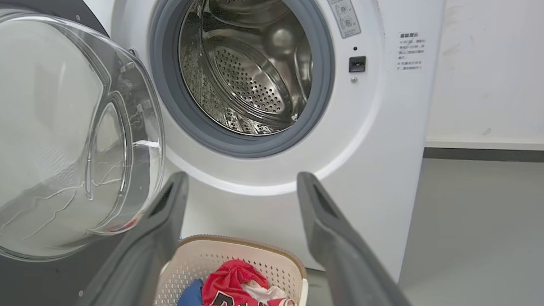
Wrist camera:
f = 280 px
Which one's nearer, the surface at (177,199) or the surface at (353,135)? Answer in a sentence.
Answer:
Of the surface at (353,135) and the surface at (177,199), the one nearer the lens is the surface at (177,199).
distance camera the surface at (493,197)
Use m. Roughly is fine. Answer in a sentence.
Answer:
The camera sees the surface at (493,197) at a depth of 0.85 meters.
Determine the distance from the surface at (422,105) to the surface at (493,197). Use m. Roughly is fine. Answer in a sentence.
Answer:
The vector from the surface at (422,105) to the surface at (493,197) has a length of 0.64 meters.
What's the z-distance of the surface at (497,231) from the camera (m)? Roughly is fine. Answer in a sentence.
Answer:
The photo places the surface at (497,231) at a depth of 0.74 meters.
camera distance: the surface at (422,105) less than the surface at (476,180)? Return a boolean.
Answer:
True
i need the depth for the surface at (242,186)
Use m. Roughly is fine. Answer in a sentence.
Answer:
The surface at (242,186) sits 0.59 meters from the camera.
